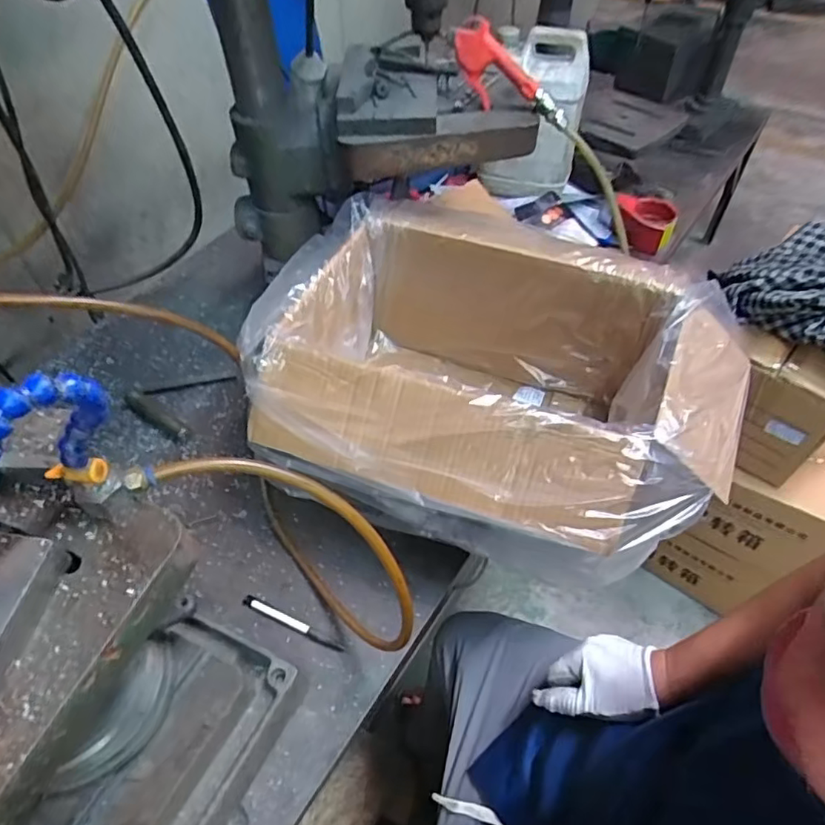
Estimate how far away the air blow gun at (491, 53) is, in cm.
75.6
